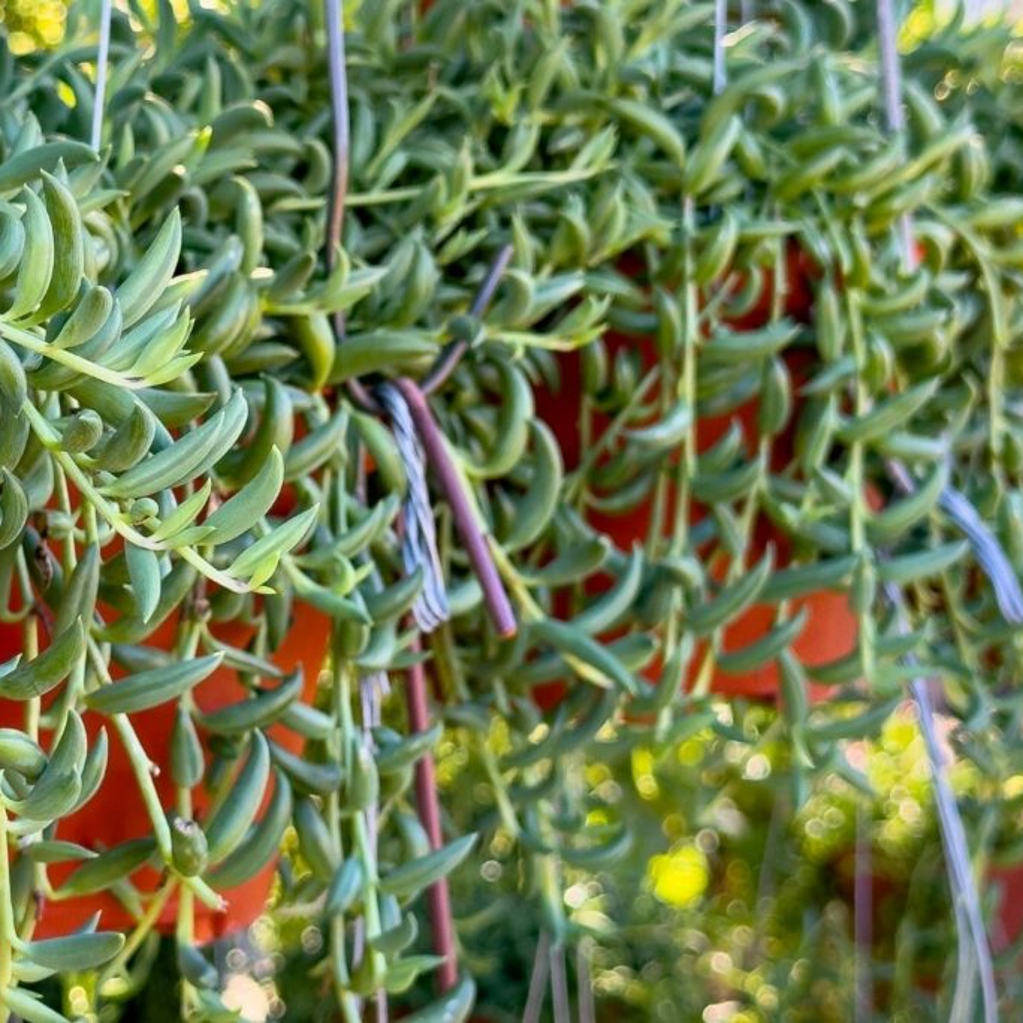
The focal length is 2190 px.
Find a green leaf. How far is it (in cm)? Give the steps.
Location: (150, 687)
Endpoints: (87, 706), (219, 661)
Apparent span = sqrt((219 - 87)^2 + (706 - 661)^2) = 139 px
Actual span ≈ 3.6 cm
Depth = focal length * actual span / apparent span = 2190 * 3.6 / 139 = 56.7 cm
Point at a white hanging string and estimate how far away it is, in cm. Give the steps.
Location: (418, 516)
Endpoints: (392, 385), (435, 627)
Apparent span = sqrt((435 - 392)^2 + (627 - 385)^2) = 246 px
Actual span ≈ 7.6 cm
Depth = focal length * actual span / apparent span = 2190 * 7.6 / 246 = 67.7 cm
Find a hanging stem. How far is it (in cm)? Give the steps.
Location: (432, 826)
Endpoints: (413, 639), (447, 987)
Apparent span = sqrt((447 - 413)^2 + (987 - 639)^2) = 350 px
Actual span ≈ 11.0 cm
Depth = focal length * actual span / apparent span = 2190 * 11.0 / 350 = 68.8 cm
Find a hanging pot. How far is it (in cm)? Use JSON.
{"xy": [90, 824], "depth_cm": 65.8}
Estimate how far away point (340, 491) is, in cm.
65.9
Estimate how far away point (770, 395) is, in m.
0.743
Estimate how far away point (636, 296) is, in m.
0.744
